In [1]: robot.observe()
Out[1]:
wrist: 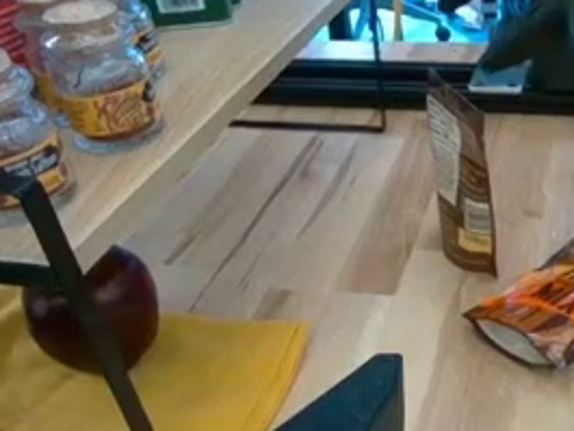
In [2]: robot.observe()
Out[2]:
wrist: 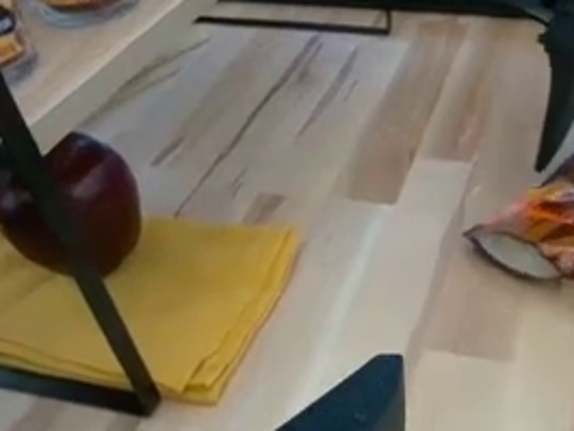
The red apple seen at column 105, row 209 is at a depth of 383 mm.
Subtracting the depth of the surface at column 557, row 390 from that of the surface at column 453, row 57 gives 269 mm.
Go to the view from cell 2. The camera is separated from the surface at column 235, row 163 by 492 mm.
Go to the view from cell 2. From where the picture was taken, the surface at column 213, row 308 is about 375 mm away.
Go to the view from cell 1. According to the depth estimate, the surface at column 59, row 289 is 280 mm from the camera.
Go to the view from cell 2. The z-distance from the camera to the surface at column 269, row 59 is 610 mm.
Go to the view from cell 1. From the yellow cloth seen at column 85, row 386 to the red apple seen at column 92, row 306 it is 154 mm.
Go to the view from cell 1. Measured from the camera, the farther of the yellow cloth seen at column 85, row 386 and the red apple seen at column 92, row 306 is the yellow cloth.
